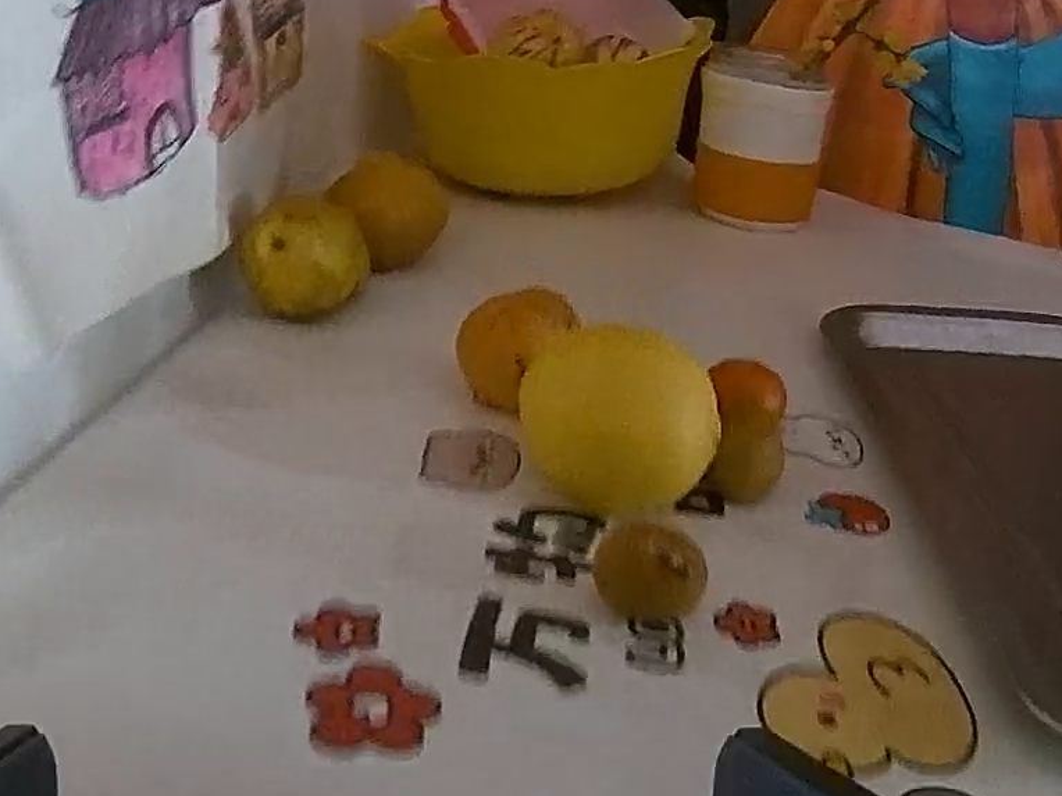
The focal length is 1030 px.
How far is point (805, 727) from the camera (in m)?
0.227
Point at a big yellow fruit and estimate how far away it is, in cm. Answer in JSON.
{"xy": [620, 416], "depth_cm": 28.6}
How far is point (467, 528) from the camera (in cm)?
30.1
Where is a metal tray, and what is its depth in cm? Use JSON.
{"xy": [1044, 446], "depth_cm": 35.4}
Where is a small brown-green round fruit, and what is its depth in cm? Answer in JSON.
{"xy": [651, 573], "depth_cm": 25.4}
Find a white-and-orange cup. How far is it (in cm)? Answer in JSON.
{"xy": [759, 159], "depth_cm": 56.5}
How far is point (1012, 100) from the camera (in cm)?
79.0
